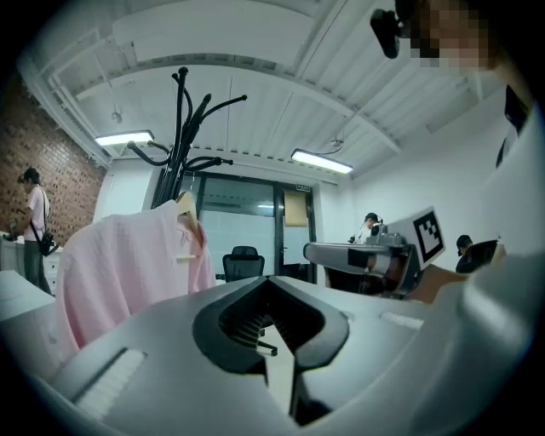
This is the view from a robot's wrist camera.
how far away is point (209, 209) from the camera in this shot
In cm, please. approximately 243.2 centimeters
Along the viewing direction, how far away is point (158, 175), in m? approximately 2.112 meters
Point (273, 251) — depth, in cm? approximately 258.6 centimeters
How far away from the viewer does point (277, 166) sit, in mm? approximately 2548 millimeters
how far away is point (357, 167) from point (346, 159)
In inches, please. approximately 18.4 inches
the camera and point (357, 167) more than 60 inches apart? yes
